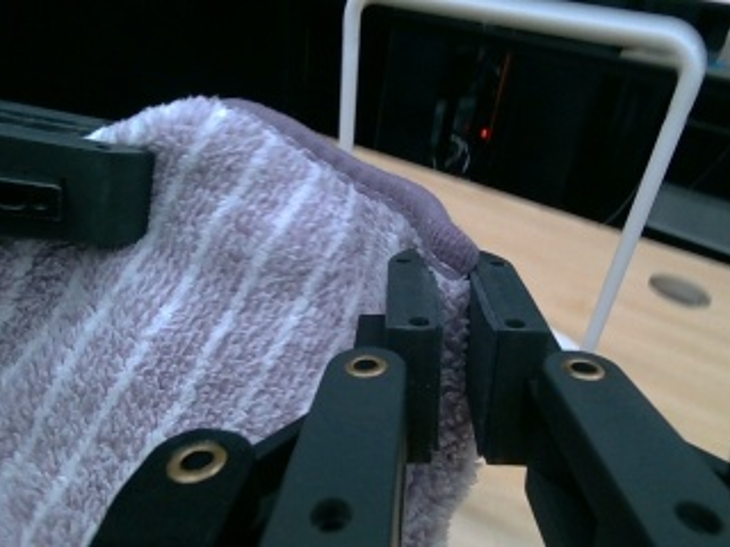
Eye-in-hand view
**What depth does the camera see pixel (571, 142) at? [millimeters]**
Approx. 1500 millimeters.

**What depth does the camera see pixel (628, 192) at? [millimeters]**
Approx. 1851 millimeters.

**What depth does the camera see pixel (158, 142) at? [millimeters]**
Approx. 125 millimeters.

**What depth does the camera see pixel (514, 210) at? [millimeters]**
Approx. 516 millimeters.

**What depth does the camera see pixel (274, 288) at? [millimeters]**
Approx. 105 millimeters.

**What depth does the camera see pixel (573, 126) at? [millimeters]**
Approx. 1486 millimeters.

